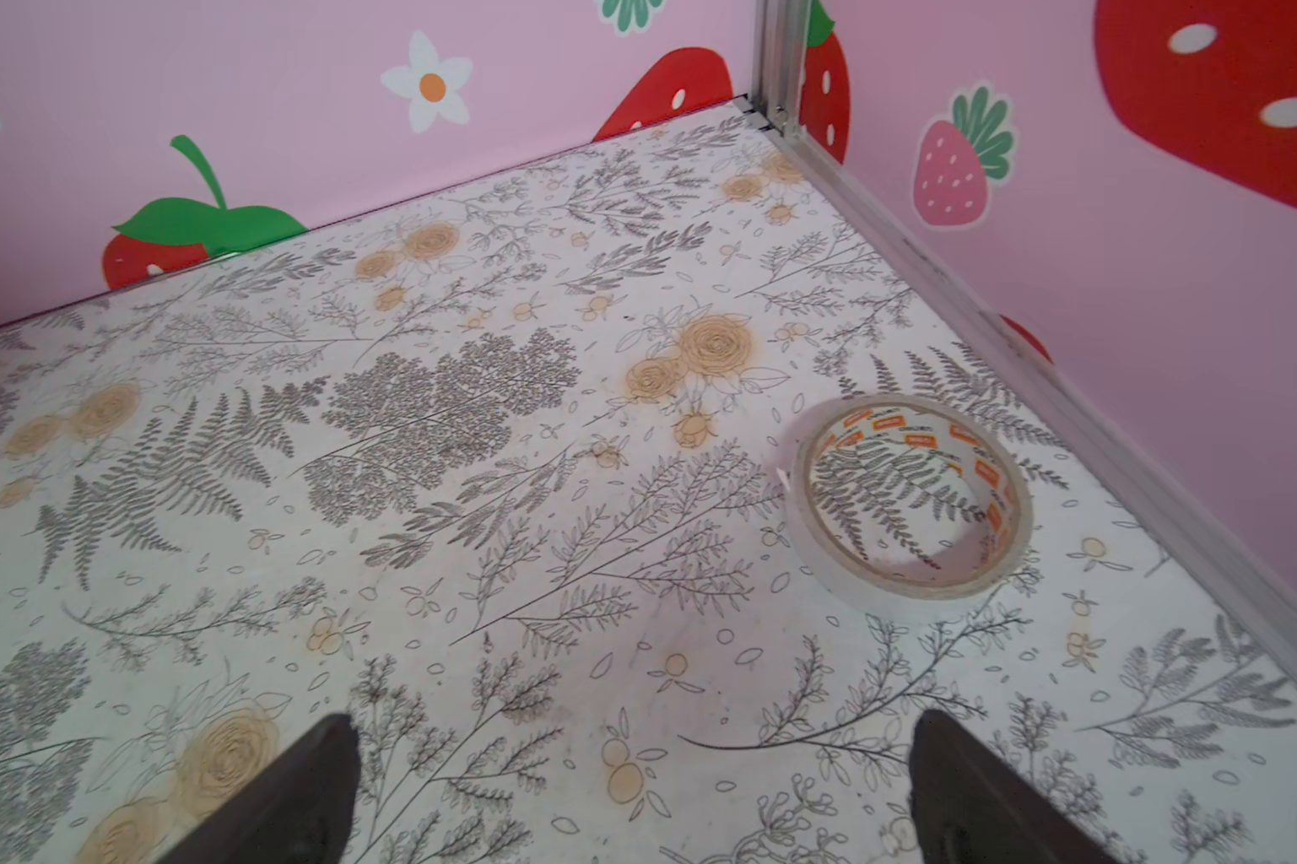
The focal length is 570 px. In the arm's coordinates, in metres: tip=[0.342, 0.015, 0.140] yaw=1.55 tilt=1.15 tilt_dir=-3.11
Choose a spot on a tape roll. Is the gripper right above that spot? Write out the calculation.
Tape roll: pixel (886, 591)
Going straight down, the gripper lands at: (673, 833)
Error right in the picture ≈ 0.083 m
Error up in the picture ≈ 0.064 m
Picture right, in the arm's axes = (cos(yaw), sin(yaw)) = (cos(1.55), sin(1.55)) = (0.021, 1.000)
Picture up, in the arm's axes = (-sin(yaw), cos(yaw)) = (-1.000, 0.021)
Move = error right × picture right + error up × picture up = 0.083 × (0.021, 1.000) + 0.064 × (-1.000, 0.021) = (-0.062, 0.084) m
New position = tip + move = (0.342, 0.015) + (-0.062, 0.084) = (0.280, 0.099) m
Length of the move = √((-0.062)² + 0.084²) = 0.104 m
Lined up (within 0.02 m)? 0.104 ≥ 0.02, so no
